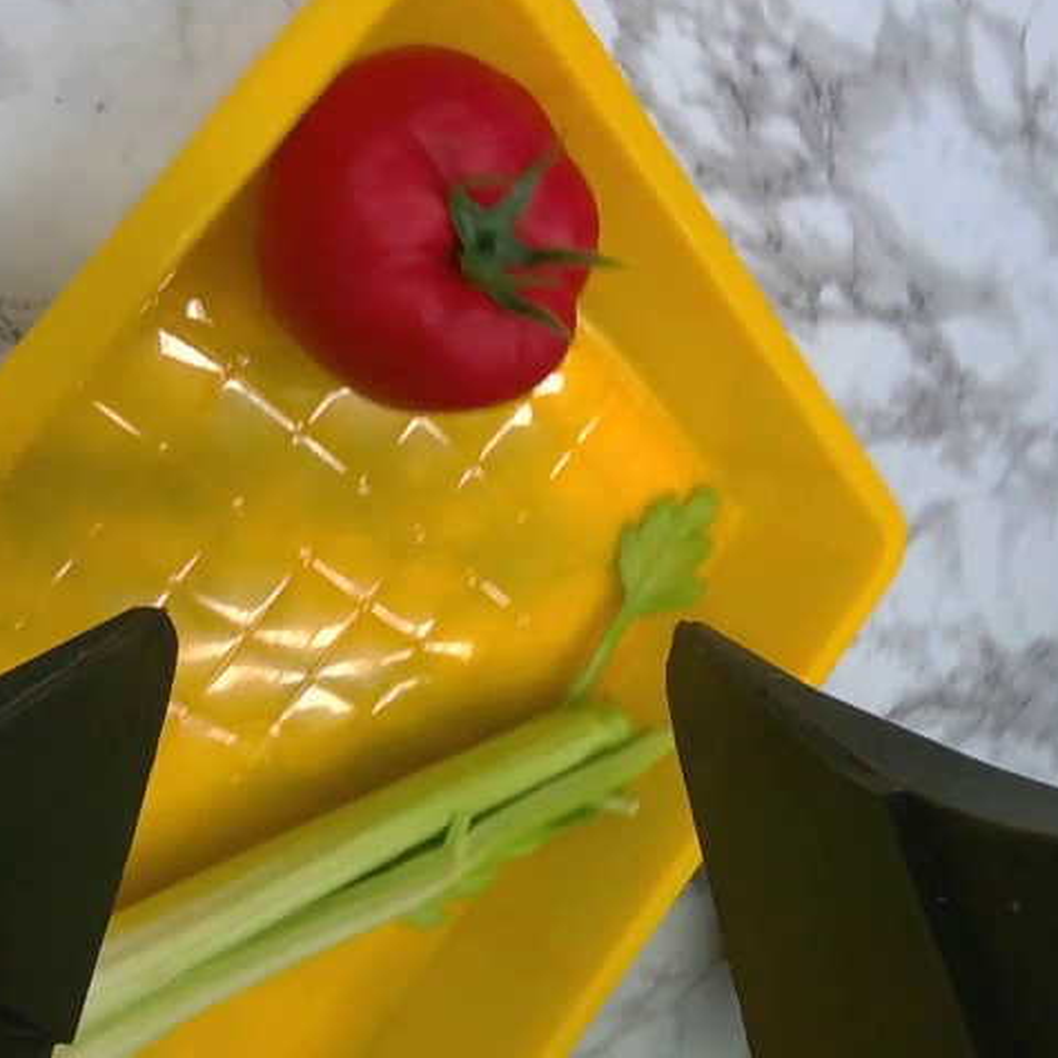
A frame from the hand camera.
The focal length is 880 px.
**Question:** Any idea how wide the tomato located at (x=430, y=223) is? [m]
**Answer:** Somewhere near 0.076 m.

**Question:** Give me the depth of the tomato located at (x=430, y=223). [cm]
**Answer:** The depth is 17.9 cm.

